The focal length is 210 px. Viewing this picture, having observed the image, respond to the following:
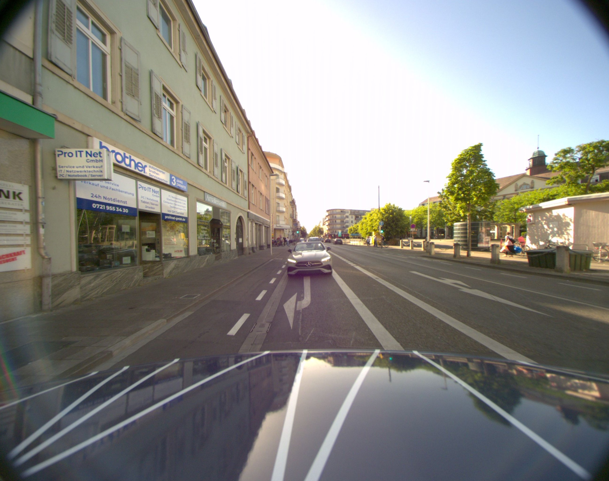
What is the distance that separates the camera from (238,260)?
49.3ft

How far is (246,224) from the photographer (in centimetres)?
1859

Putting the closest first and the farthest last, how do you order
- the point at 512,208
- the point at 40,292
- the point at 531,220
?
the point at 40,292 < the point at 531,220 < the point at 512,208

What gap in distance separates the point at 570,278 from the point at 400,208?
99.3ft

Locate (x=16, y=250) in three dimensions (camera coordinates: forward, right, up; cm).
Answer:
(379, -512, -14)

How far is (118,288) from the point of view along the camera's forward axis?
5.76m

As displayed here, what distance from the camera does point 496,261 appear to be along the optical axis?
36.2ft

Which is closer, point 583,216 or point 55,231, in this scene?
point 55,231

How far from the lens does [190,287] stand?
6990mm

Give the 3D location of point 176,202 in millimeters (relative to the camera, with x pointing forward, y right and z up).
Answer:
(8543, -5167, 1601)

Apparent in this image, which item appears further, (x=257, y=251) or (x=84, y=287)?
(x=257, y=251)

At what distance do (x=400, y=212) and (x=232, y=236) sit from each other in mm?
29094

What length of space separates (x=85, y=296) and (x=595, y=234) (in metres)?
26.0

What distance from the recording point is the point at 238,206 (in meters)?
16.5

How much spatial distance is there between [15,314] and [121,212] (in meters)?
3.07

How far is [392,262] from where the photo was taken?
1189 centimetres

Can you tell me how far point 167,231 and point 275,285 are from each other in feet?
17.2

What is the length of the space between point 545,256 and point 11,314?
643 inches

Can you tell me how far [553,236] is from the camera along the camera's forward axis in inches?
660

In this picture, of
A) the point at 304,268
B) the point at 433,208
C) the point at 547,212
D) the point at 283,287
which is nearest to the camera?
the point at 283,287

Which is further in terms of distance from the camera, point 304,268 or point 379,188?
point 379,188

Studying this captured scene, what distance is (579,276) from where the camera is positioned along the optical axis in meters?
7.69

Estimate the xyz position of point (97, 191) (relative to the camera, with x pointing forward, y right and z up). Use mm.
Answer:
(5364, -5216, 1288)
